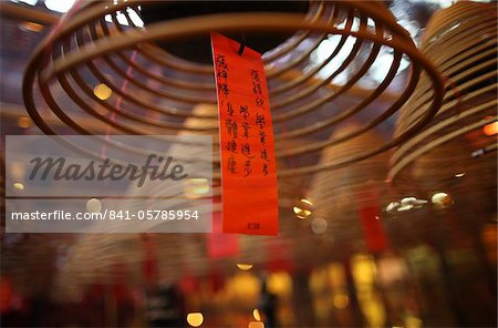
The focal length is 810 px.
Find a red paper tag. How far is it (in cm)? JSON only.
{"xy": [245, 141], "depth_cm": 79.7}
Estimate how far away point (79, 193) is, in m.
1.194
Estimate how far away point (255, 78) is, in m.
0.822
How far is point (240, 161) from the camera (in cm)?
78.2
